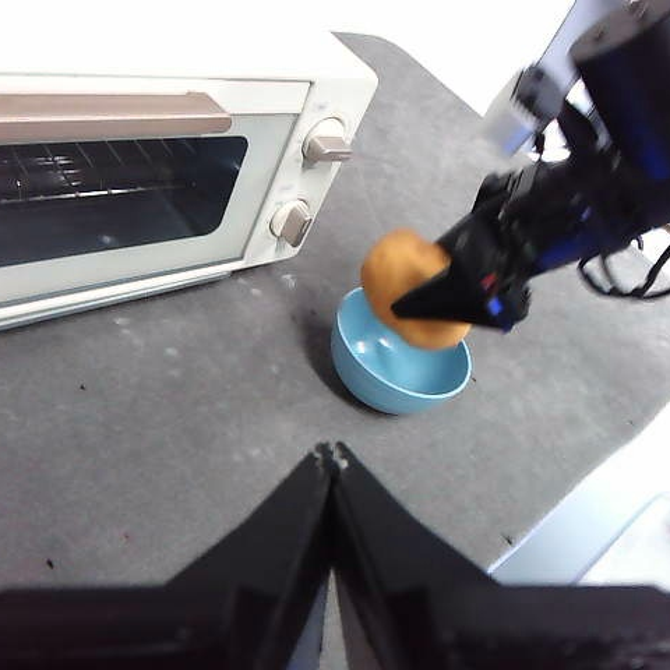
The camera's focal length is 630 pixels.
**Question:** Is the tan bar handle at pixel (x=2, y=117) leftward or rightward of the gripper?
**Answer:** left

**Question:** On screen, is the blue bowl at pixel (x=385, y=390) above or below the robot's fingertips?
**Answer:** above

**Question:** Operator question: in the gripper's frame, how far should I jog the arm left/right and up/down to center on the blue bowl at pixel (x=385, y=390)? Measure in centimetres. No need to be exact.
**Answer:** 4 centimetres to the right and 13 centimetres down

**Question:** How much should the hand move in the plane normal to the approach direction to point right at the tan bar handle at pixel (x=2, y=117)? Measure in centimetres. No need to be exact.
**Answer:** 15 centimetres to the left and 6 centimetres up

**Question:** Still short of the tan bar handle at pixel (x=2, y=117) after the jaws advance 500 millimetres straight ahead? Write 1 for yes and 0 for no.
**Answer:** 0

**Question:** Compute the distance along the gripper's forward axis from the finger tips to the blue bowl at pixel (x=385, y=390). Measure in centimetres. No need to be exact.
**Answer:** approx. 32 centimetres

